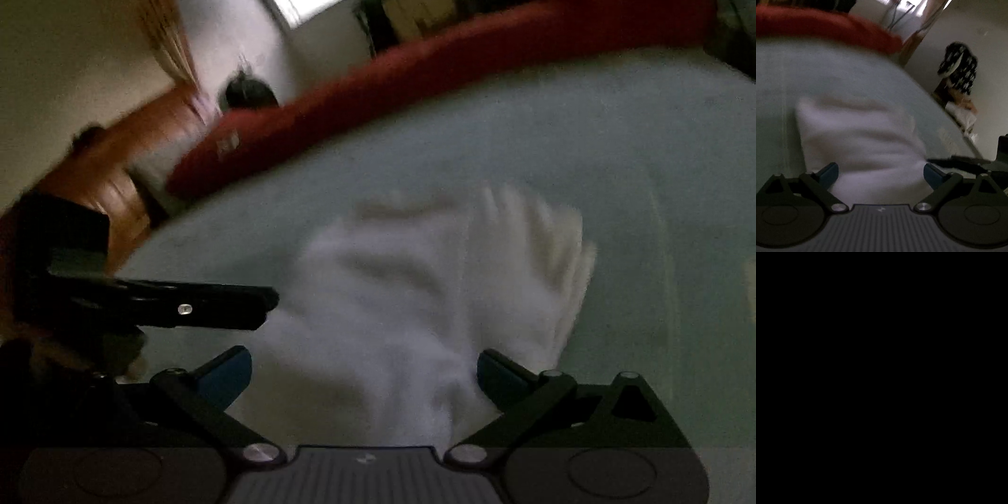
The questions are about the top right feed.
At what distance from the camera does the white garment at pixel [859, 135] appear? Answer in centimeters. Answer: 22.0
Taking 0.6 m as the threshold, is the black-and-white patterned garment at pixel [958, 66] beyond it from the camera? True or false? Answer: True.
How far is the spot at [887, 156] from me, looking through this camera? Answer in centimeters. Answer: 21.8
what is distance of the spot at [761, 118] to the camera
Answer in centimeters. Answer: 17.1
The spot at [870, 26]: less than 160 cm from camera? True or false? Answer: True.
